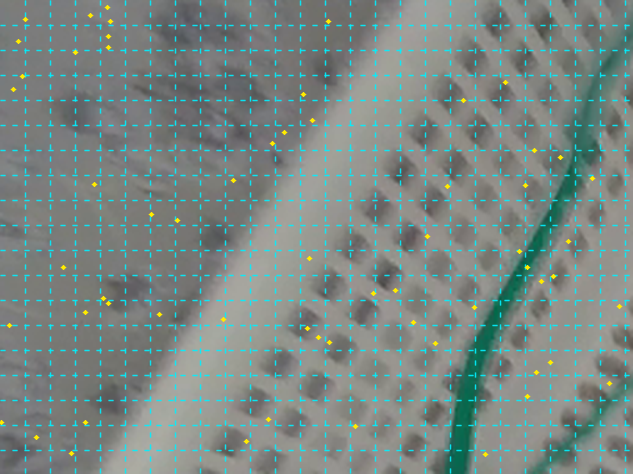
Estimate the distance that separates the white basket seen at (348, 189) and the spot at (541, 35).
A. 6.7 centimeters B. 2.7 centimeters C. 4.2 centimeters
A.
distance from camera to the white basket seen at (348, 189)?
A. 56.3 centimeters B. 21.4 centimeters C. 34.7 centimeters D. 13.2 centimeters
B.
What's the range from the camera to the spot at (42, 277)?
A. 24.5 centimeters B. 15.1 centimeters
A.
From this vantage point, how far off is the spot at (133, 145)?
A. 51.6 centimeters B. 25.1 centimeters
B.
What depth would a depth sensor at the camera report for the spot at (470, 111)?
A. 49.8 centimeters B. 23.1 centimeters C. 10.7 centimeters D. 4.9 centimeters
B.
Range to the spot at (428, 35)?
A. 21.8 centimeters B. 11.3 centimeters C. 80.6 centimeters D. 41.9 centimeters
A.
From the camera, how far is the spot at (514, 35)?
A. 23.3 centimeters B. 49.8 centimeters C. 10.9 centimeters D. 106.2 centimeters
A.
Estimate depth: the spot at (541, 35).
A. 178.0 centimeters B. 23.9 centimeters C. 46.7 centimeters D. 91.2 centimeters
B.
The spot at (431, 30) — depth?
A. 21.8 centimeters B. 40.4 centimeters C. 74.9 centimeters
A.
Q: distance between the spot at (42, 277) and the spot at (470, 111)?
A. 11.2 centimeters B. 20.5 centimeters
A.
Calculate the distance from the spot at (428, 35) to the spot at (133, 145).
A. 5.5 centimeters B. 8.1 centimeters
B.
